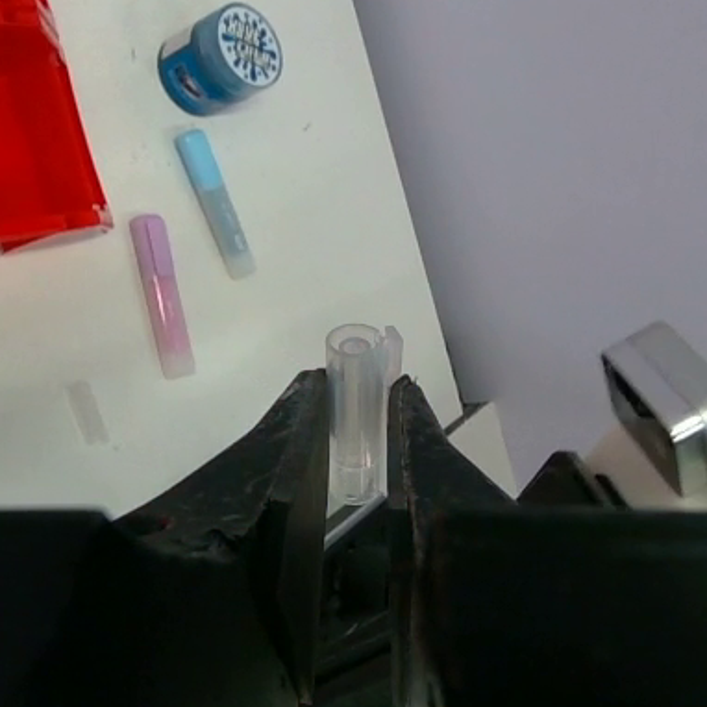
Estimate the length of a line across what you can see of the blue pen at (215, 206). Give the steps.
Physical size ≈ 11.7 cm
Opposite edges: (188, 132), (242, 276)
Size in pixels = sqrt((242 - 188)^2 + (276 - 132)^2) = 154 px
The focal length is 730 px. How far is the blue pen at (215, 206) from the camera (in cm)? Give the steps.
Distance from the camera = focal length * physical size / size in pixels = 730 * 11.7 / 154 = 55.5 cm
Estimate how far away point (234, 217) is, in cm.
56.7
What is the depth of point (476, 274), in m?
0.805
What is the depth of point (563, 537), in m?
0.034
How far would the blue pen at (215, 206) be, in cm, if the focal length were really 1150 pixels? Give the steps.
Distance from the camera = focal length * physical size / size in pixels = 1150 * 11.7 / 154 = 87.4 cm
